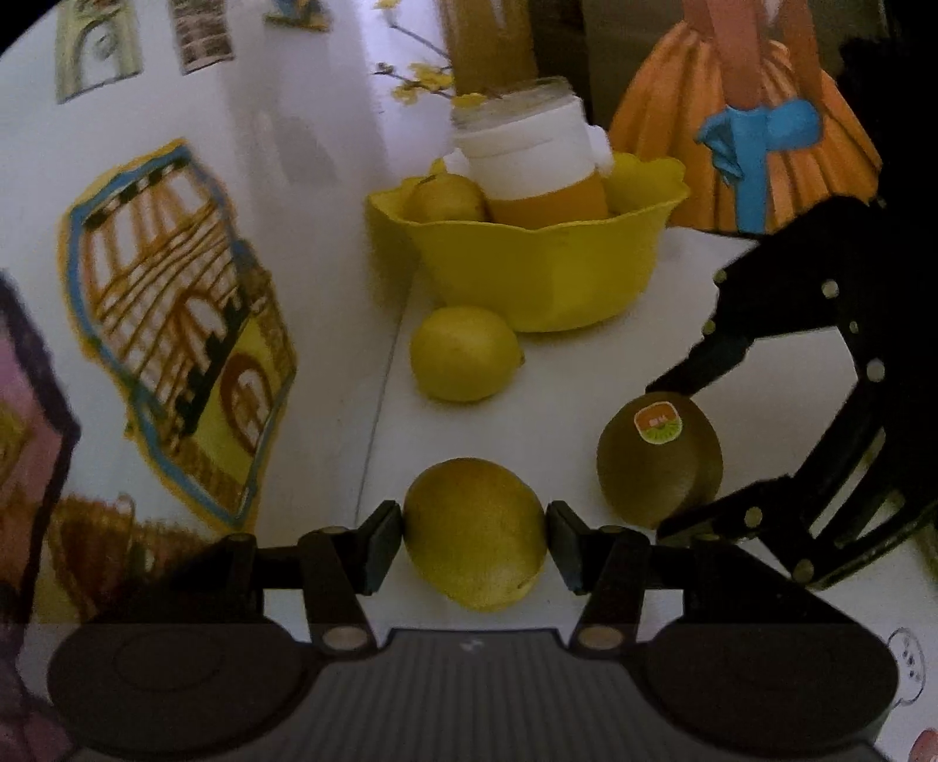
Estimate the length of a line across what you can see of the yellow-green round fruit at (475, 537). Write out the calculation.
Real span ≈ 5.6 cm
Opposite edges: (473, 458), (477, 610)
Span in pixels = √((477 - 473)² + (610 - 458)²) = 152 px
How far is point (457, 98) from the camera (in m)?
0.23
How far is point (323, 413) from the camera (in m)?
0.18
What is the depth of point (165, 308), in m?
0.09
